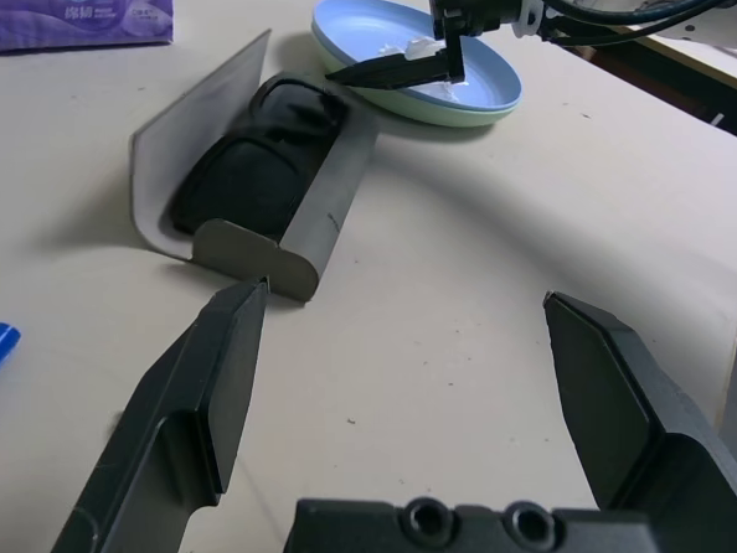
The camera sees the point at (707, 516) at a depth of 7.0 cm.
From the plates at (489, 94) to the point at (165, 230) it is 34.1 cm.
From the camera's viewpoint, the closer of the point at (207, 523) and the plates at (489, 94) is the point at (207, 523).
The z-distance from the camera to the point at (165, 230) is 23.0 cm.
The offset in depth of the point at (94, 325) relative to the point at (604, 372) is 9.5 cm.
Relative to the camera, the point at (117, 8) sits at a depth of 31.8 cm.
In this image, the depth of the point at (89, 263) is roughly 20.8 cm.
